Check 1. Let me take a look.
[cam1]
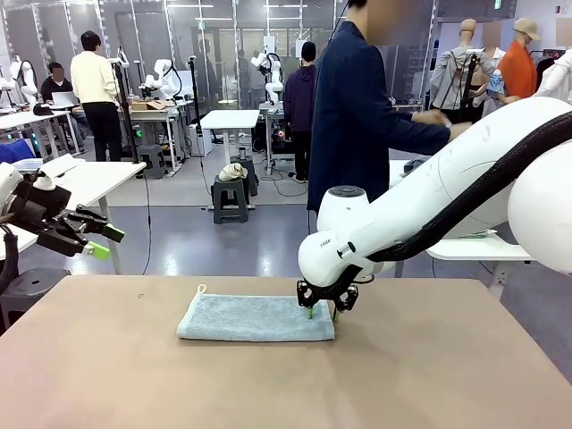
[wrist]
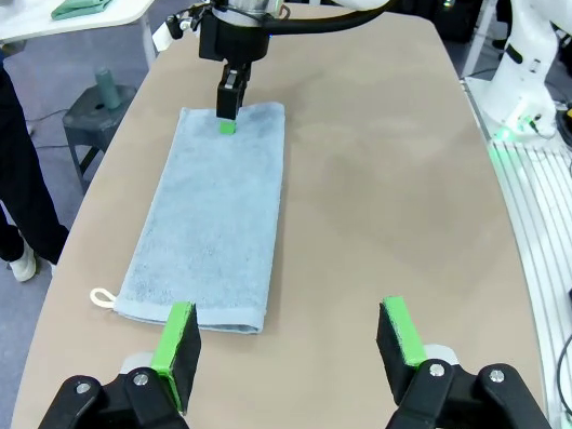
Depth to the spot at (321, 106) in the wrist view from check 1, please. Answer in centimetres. 62.1
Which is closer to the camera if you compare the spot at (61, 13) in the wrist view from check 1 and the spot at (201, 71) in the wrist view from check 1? spot at (201, 71) in the wrist view from check 1
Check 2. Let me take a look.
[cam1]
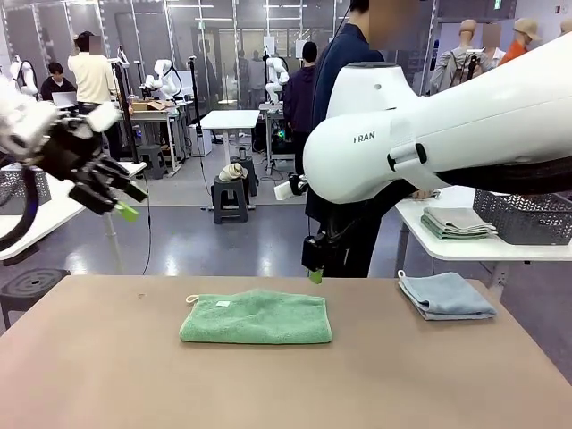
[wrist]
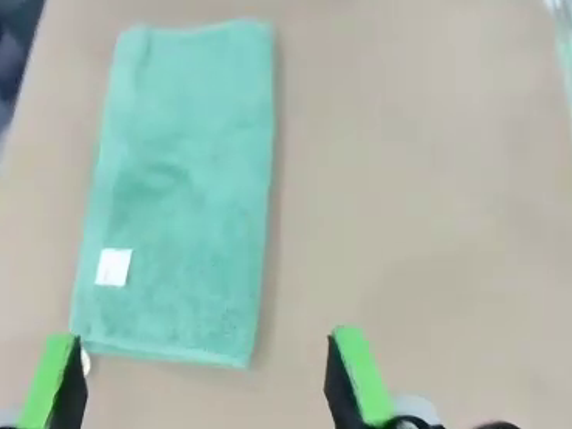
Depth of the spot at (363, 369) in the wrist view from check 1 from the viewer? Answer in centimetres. 38.1
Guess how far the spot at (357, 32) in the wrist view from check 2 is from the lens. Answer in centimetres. 57.3
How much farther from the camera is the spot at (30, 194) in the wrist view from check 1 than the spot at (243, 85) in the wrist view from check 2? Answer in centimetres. 42.4
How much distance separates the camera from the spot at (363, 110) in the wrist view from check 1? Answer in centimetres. 61.9
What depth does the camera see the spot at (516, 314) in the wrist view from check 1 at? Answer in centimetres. 41.4
